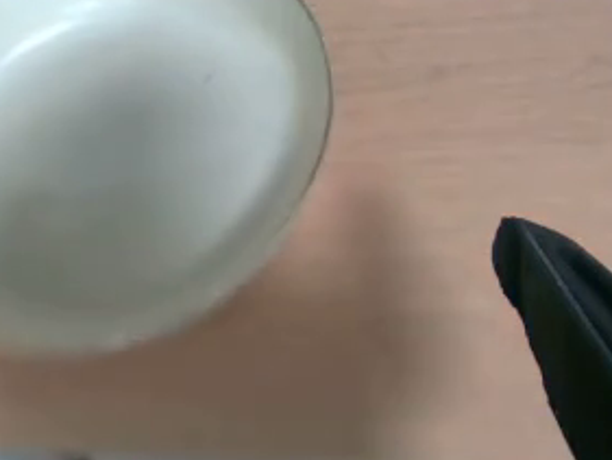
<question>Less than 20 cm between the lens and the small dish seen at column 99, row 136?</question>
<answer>no</answer>
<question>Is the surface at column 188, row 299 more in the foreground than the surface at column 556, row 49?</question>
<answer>yes</answer>
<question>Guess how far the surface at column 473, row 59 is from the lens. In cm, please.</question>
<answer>26.4 cm</answer>
